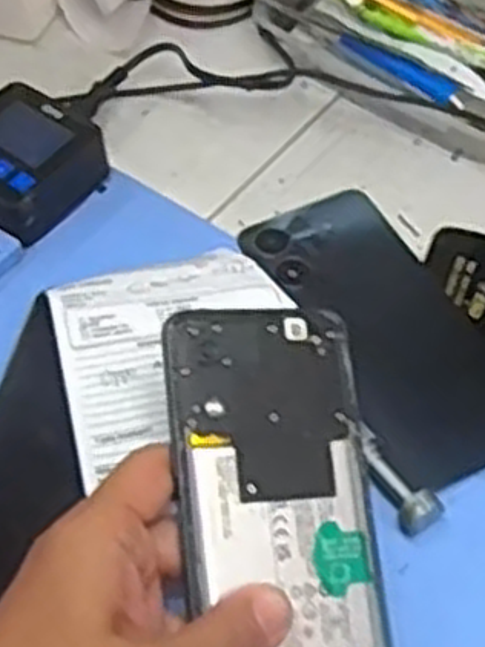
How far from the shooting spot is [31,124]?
1.782 feet

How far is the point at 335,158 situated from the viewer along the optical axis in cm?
56.8

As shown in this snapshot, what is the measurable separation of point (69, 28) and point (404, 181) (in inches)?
8.94

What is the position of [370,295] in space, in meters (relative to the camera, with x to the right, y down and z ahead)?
(0.060, -0.014, 0.518)

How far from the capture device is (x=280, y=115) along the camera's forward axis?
1.934ft

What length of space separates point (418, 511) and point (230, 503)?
0.085m

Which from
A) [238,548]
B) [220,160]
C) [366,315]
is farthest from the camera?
[220,160]

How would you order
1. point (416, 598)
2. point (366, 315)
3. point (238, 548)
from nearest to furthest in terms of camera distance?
point (238, 548) → point (416, 598) → point (366, 315)

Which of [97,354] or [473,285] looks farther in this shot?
[473,285]

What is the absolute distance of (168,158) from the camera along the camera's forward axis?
22.49 inches

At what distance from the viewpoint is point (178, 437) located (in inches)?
15.42

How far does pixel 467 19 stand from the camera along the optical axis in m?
0.589

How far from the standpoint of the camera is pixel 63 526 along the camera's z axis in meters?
0.359

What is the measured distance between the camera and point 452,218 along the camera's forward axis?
0.541 meters

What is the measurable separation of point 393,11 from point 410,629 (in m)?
0.328

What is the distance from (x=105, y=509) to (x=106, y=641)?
1.77 inches

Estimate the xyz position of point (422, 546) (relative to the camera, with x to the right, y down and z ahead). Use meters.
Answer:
(0.071, 0.087, 0.442)

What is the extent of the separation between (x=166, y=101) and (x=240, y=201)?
0.082 meters

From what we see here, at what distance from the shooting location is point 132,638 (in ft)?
1.118

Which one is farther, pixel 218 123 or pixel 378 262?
pixel 218 123

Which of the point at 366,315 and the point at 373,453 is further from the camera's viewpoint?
the point at 366,315

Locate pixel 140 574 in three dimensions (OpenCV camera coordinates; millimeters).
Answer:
(-34, 82, 362)

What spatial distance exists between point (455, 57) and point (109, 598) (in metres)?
0.355
